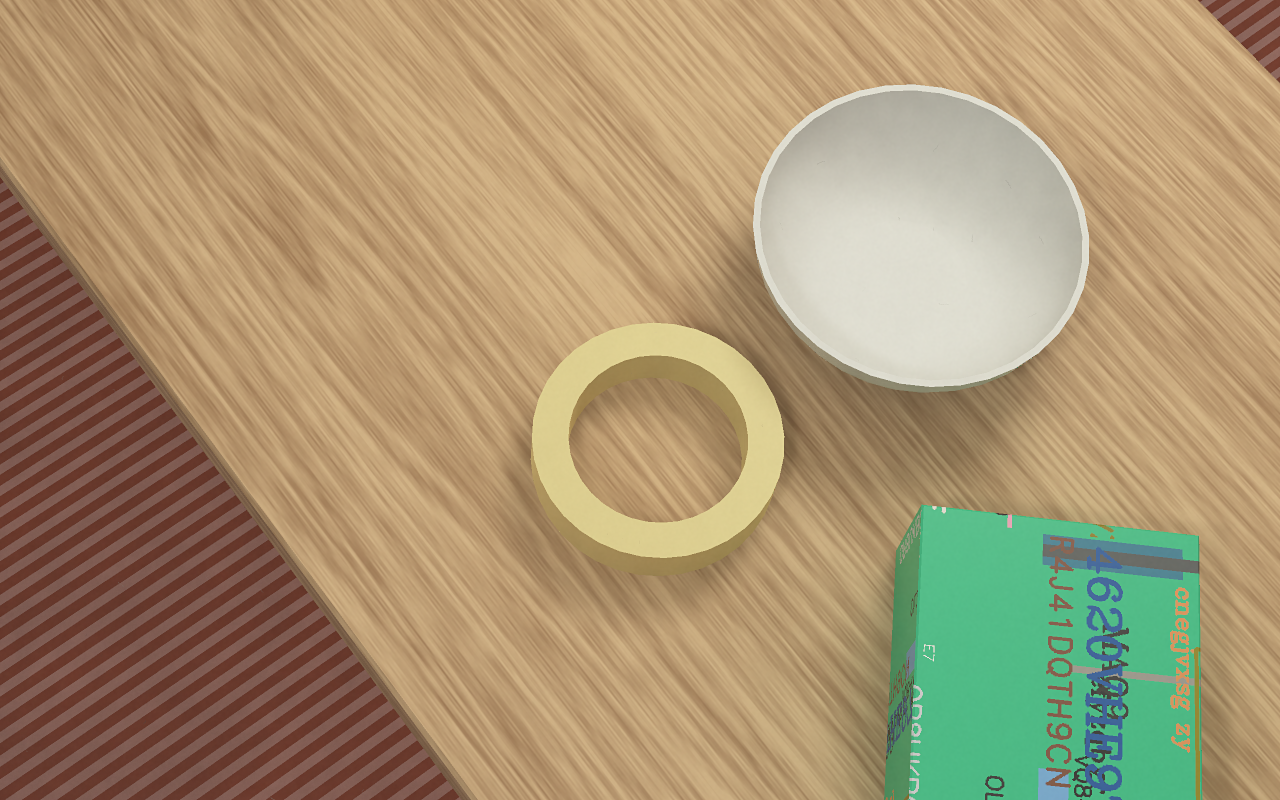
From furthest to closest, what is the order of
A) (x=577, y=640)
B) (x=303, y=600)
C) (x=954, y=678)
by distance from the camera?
(x=303, y=600), (x=577, y=640), (x=954, y=678)

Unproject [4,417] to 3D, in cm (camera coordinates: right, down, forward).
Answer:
(-46.4, 1.3, 153.5)

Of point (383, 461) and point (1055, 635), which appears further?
point (383, 461)

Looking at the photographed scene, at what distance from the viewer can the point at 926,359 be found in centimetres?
92.7

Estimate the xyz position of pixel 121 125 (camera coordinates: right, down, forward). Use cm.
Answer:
(-23.5, -12.5, 95.3)

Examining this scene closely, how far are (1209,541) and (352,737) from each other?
730 mm

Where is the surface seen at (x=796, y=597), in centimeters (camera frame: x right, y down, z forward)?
(6.6, 8.3, 88.7)

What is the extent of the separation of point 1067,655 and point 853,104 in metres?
0.265

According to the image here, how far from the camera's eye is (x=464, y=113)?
967mm

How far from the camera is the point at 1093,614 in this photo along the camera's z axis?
83.1cm

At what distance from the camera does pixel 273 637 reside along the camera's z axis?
1.484 metres

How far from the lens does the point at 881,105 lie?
0.937 meters

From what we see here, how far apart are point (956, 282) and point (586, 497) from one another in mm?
203

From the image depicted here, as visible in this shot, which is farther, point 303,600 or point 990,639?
point 303,600

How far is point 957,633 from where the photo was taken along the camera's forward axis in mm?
824

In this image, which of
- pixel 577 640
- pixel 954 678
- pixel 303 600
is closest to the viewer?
pixel 954 678

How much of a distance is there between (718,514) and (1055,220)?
0.672ft

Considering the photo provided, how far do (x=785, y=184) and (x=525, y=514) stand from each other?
187 millimetres

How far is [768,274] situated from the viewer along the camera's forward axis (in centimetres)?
89.1

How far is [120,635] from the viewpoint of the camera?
1477 millimetres

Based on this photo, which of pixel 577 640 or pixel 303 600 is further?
pixel 303 600

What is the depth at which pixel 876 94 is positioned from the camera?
0.930 metres

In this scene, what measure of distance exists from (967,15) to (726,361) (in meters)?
0.232
